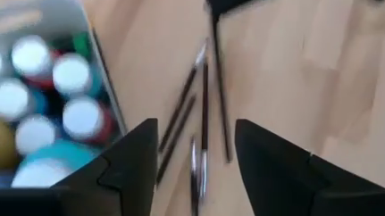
> How far off is the loose brushes at (x=205, y=112) from the hand's fingertips in centimetres? Don't use digits.
twenty-one centimetres
